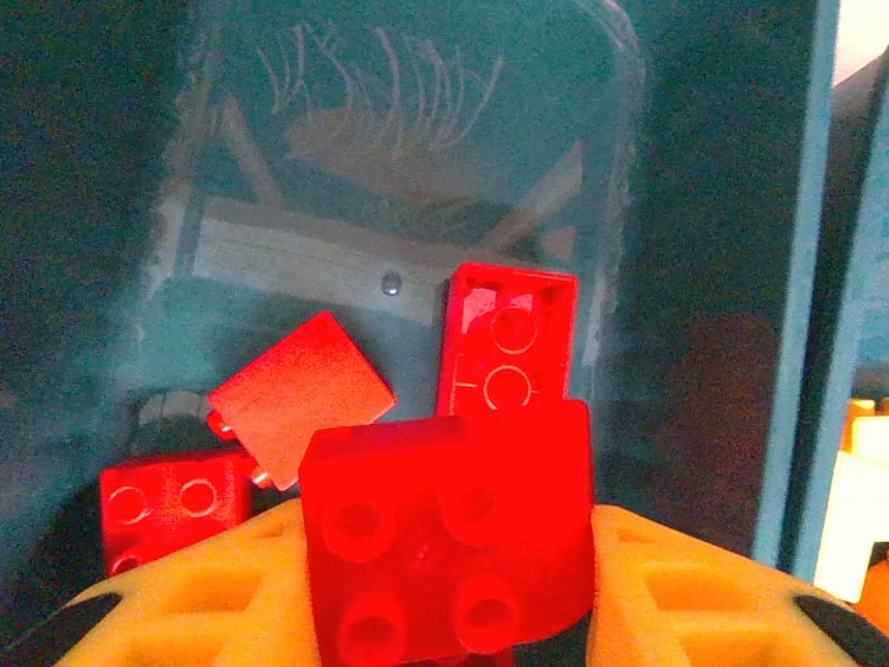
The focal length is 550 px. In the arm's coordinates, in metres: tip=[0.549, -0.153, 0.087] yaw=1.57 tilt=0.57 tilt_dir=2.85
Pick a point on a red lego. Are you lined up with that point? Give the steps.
Red lego: pixel (445, 535)
Going straight down, the gripper lands at: (450, 536)
Error right in the image ~ -0.004 m
Error up in the image ~ 0.006 m
Image right, in the arm's axes = (cos(yaw), sin(yaw)) = (cos(1.57), sin(1.57)) = (0.001, 1.000)
Image up, in the arm's axes = (-sin(yaw), cos(yaw)) = (-1.000, 0.001)
Move = error right * image right + error up * image up = -0.004 * (0.001, 1.000) + 0.006 * (-1.000, 0.001) = (-0.006, -0.004) m
Target = tip + move = (0.549, -0.153) + (-0.006, -0.004) = (0.543, -0.157) m
Length of the move = sqrt((-0.006)**2 + (-0.004)**2) = 0.007 m
Lined up (within 0.02 m)? 0.007 < 0.02, so yes
